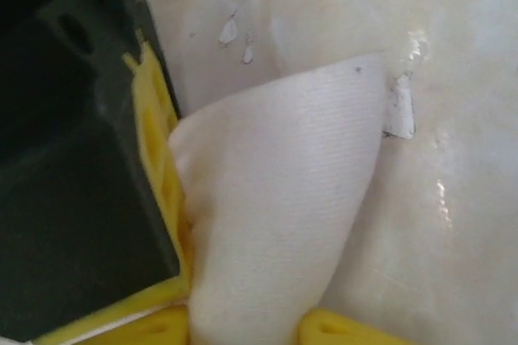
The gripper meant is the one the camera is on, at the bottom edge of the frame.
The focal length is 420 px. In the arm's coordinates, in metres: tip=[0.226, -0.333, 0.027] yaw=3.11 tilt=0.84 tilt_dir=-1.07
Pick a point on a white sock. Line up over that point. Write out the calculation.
White sock: pixel (274, 194)
Where the gripper would land: (243, 328)
Offset right in the picture ≈ 0.014 m
Offset up in the picture ≈ 0.027 m
Picture right, in the arm's axes = (cos(yaw), sin(yaw)) = (cos(3.11), sin(3.11)) = (-1.000, 0.032)
Picture up, in the arm's axes = (-sin(yaw), cos(yaw)) = (-0.032, -1.000)
Move = offset right · picture right + offset up · picture up = 0.014 · (-1.000, 0.032) + 0.027 · (-0.032, -1.000) = (-0.015, -0.027) m
Goal = tip + move = (0.226, -0.333) + (-0.015, -0.027) = (0.211, -0.360) m
Distance to move = √((-0.015)² + (-0.027)²) = 0.031 m
Lined up to begin with (within 0.02 m)? 0.031 ≥ 0.02, so no
